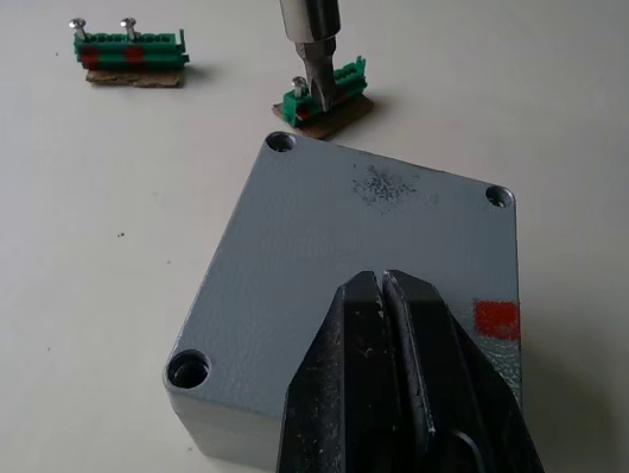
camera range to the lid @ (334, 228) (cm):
12
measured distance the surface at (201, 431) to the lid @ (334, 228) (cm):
6
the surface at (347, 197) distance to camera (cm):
13
